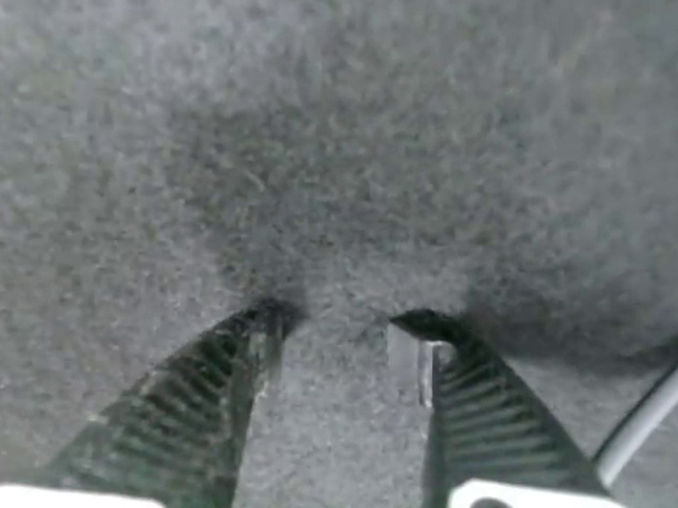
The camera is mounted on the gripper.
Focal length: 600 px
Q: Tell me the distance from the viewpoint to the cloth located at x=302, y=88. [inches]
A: 4.6in.
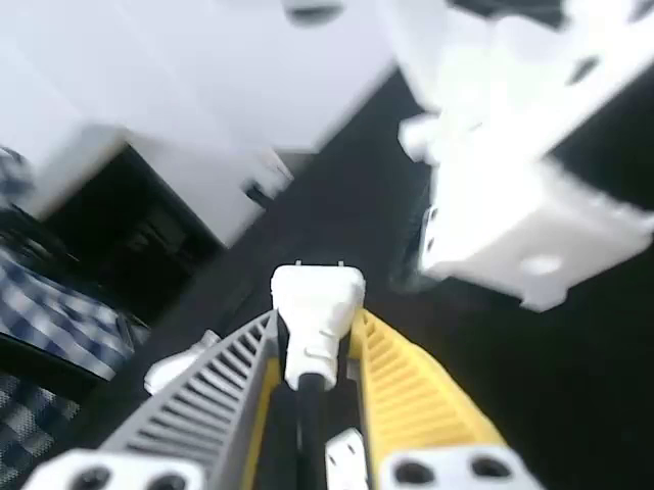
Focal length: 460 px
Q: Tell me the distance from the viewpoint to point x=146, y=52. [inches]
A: 57.2in.
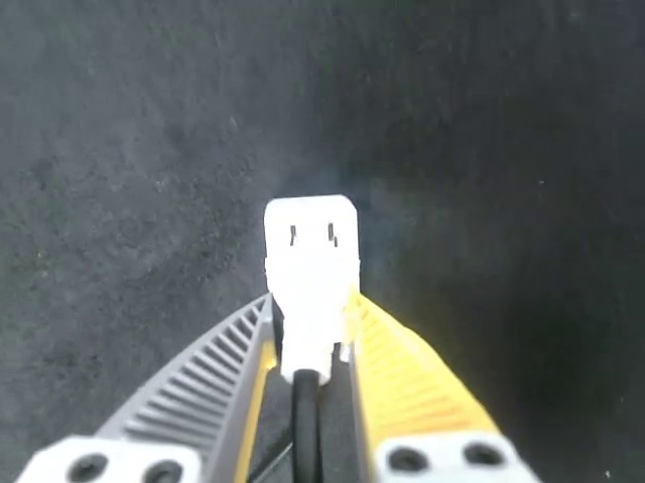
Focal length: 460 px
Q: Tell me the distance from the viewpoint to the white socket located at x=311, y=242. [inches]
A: 5.2in.
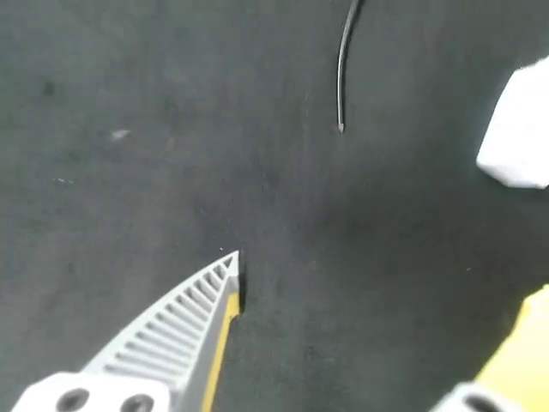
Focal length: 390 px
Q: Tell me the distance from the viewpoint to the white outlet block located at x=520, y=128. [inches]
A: 6.8in.
